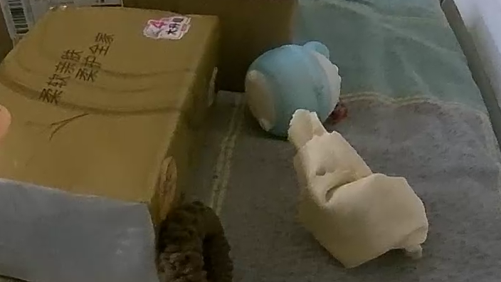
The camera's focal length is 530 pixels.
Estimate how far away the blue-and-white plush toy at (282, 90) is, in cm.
27.0
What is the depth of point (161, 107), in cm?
19.9
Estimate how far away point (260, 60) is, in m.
0.26
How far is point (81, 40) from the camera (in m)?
0.23
